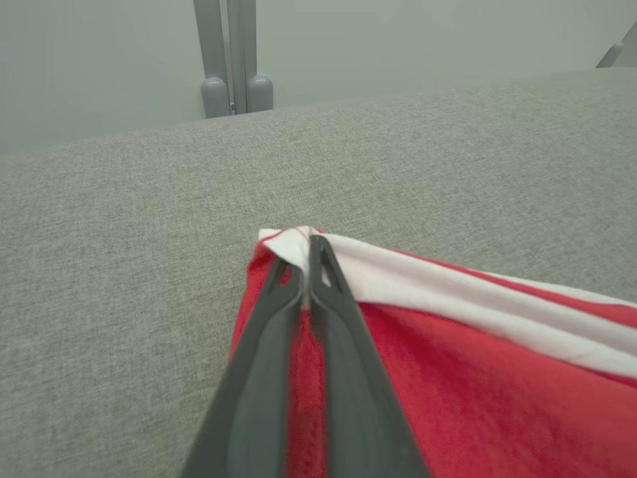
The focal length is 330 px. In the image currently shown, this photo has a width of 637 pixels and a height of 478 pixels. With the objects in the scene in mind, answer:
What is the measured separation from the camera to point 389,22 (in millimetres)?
497

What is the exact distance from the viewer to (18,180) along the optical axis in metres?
0.160

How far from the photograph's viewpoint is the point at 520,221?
17.5cm

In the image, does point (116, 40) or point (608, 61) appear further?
point (608, 61)

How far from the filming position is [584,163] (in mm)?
217

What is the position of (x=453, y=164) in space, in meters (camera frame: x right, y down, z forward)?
(0.082, -0.045, 0.200)

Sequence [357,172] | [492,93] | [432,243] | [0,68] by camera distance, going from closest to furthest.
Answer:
[432,243]
[357,172]
[492,93]
[0,68]

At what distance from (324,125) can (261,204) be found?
89 millimetres

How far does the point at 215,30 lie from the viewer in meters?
0.418

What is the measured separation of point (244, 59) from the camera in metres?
0.459

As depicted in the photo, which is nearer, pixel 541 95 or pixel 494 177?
pixel 494 177

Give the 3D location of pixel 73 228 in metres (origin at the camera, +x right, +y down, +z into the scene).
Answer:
(-0.114, -0.005, 0.140)

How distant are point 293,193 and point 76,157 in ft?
0.439

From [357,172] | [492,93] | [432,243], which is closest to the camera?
[432,243]

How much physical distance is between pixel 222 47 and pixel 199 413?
48.0cm

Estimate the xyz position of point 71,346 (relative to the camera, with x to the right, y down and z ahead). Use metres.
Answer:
(-0.089, 0.039, 0.110)

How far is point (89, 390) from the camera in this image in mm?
103

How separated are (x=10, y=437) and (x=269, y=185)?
0.141 m

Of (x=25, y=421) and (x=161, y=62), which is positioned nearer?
(x=25, y=421)

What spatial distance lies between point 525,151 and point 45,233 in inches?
11.01

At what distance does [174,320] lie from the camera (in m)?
0.121

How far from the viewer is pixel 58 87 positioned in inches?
15.16
